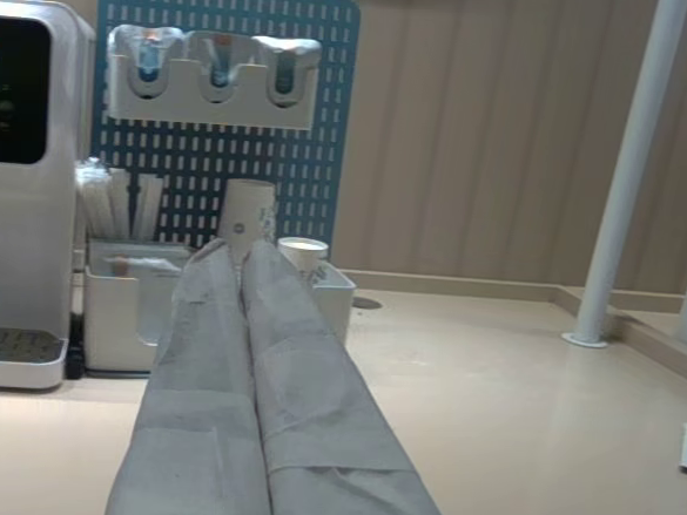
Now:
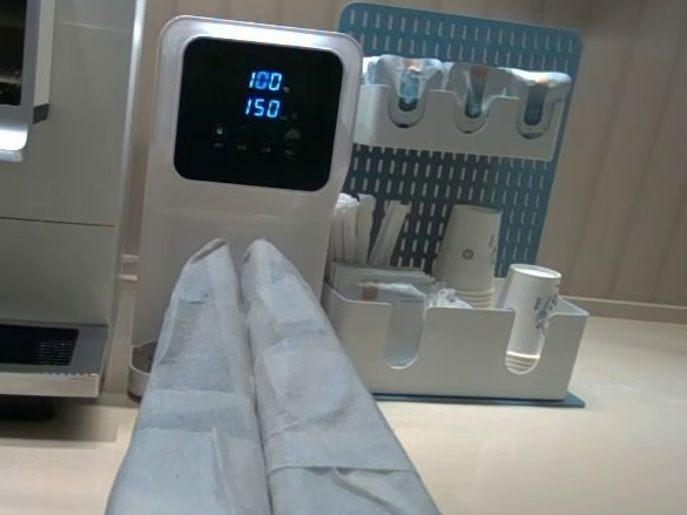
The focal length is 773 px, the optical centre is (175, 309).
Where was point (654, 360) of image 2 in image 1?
[475, 336]
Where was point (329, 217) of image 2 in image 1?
[73, 192]
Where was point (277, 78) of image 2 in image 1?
out of view
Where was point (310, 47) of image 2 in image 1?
[18, 17]
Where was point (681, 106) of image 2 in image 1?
[514, 79]
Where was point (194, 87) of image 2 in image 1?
out of view
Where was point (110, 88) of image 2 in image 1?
out of view
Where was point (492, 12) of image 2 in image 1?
out of view
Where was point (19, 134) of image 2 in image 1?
out of view
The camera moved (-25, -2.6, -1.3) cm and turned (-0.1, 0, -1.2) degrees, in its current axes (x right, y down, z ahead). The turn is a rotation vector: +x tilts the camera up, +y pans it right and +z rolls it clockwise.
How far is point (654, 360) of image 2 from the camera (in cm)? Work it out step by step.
Same point in image 1: (475, 336)
Lens distortion: small
Without the rotation = (475, 336) rotated by (0.1, 0, 1.2) degrees = (474, 341)
Disparity in x = 474 − 654 = -180 px
Pixels from centre = 474 − 175 = 299 px
Depth = (focal length × move right − pixels from centre × move ahead) ÷ disparity = (773 × (-25) − 299 × (-1.3)) ÷ (-180) = (-19325 − (-388.7)) ÷ (-180) = -18936.3 ÷ (-180) = 105.2 cm
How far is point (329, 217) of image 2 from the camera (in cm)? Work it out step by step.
Same point in image 1: (73, 192)
Lens distortion: small
Without the rotation = (73, 192) rotated by (0.1, 0, 1.2) degrees = (75, 189)
Disparity in x = 75 − 329 = -254 px
Pixels from centre = 75 − 175 = -100 px
Depth = (focal length × move right − pixels from centre × move ahead) ÷ disparity = (773 × (-25) − (-100) × (-1.3)) ÷ (-254) = (-19325 − 130) ÷ (-254) = -19455 ÷ (-254) = 76.6 cm
